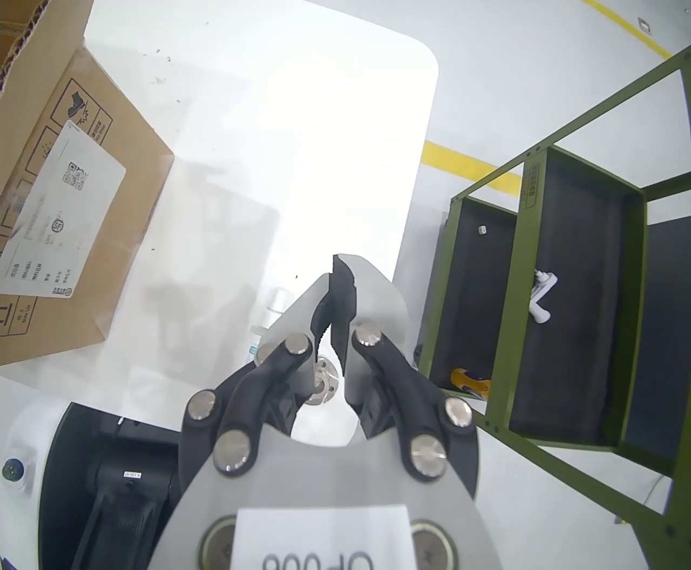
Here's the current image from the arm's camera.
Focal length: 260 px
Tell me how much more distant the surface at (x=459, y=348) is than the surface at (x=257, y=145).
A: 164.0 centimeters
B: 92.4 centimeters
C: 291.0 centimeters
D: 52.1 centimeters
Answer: D: 52.1 centimeters
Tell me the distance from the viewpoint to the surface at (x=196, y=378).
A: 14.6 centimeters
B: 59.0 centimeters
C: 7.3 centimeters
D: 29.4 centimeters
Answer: D: 29.4 centimeters
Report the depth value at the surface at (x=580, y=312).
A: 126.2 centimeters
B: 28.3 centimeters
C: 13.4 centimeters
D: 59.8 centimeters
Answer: D: 59.8 centimeters
